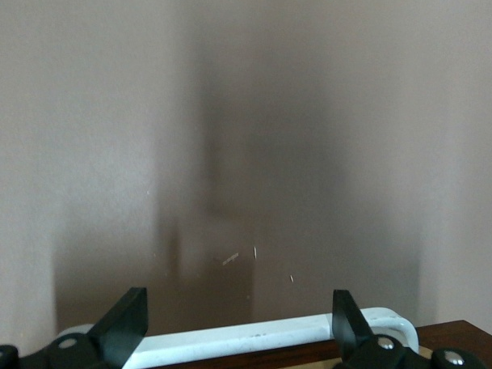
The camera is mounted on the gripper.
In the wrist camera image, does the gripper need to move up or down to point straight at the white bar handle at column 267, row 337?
Move the hand down.
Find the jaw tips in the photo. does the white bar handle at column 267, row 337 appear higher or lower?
The white bar handle at column 267, row 337 is lower in the photo.
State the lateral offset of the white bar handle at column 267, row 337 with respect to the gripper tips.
Should be 1.3 cm to the right.
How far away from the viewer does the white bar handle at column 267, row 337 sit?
Its depth is about 15.7 cm.
